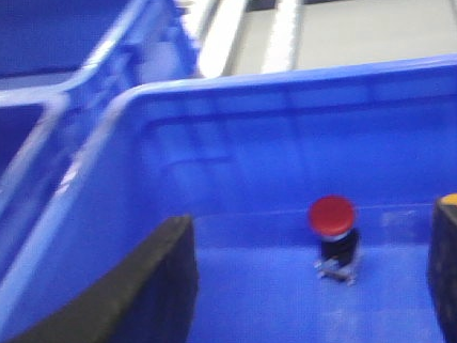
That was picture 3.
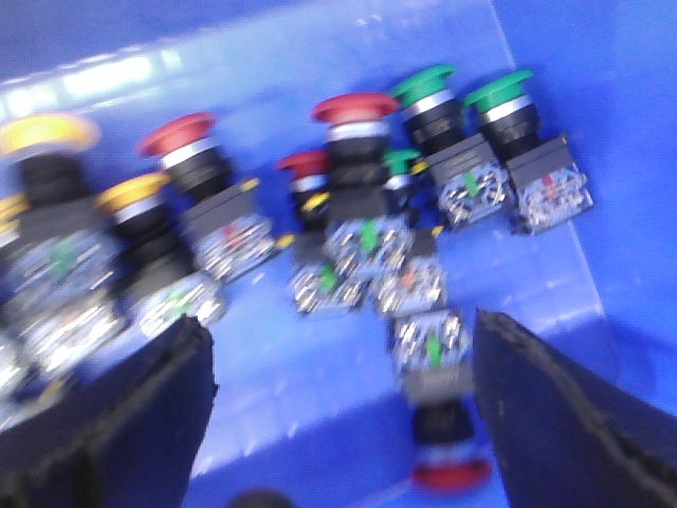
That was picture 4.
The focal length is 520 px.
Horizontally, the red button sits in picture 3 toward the right.
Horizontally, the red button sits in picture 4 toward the left.
